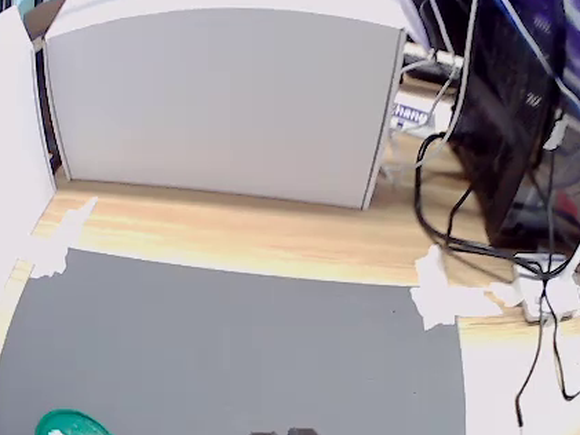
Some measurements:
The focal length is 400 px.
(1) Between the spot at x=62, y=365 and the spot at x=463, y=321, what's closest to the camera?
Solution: the spot at x=62, y=365
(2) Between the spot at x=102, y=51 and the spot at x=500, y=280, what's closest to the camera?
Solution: the spot at x=102, y=51
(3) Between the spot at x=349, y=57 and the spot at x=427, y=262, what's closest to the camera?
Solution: the spot at x=349, y=57
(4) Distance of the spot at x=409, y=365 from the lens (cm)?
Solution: 26.0 centimeters
